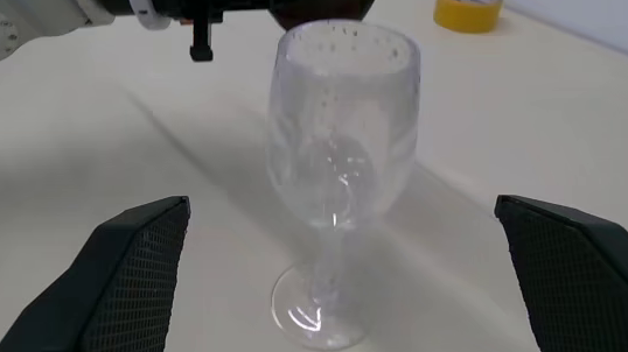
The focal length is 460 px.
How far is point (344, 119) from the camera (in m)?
0.19
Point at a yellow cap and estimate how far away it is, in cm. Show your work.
Location: (467, 8)
Endpoints: (437, 3), (499, 14)
Apparent size = √((499 − 437)² + (14 − 3)²) = 63 px
Real size ≈ 8.5 cm
Depth = focal length × real size / apparent size = 460 × 8.5 / 63 = 62.1 cm
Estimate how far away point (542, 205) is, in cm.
9.0
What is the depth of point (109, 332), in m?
0.06
